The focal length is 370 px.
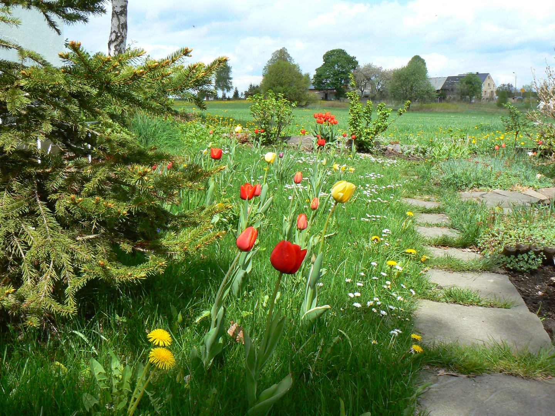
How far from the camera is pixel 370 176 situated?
556 cm

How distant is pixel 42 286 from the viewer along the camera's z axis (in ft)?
4.06

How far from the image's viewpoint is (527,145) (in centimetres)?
995

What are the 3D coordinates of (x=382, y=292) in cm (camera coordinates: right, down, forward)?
(63, 51, 222)

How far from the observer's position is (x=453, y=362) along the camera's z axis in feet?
5.38

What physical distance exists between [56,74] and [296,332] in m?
1.33

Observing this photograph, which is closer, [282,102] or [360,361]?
[360,361]

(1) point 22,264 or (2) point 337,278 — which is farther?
(2) point 337,278

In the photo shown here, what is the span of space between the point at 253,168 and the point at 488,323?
286 cm

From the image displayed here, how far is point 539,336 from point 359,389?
1.20 meters

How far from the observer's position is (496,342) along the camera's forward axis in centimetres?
180

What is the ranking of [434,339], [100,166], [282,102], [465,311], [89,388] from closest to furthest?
[89,388]
[100,166]
[434,339]
[465,311]
[282,102]

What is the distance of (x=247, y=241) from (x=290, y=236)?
3.15 feet

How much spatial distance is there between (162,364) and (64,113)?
91 cm

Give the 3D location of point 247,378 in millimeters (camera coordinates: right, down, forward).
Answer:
(-92, 518, 1116)

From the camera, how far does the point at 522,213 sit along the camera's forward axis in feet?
11.1

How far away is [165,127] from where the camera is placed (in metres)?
7.69

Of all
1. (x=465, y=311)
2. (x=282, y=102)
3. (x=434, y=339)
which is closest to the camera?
(x=434, y=339)

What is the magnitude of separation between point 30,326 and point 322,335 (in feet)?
3.66

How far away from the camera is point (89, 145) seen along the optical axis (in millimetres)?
1641

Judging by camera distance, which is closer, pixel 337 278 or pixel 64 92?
pixel 64 92

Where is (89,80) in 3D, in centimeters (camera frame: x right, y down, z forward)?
(-64, -44, 126)

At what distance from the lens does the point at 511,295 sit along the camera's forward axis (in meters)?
2.38
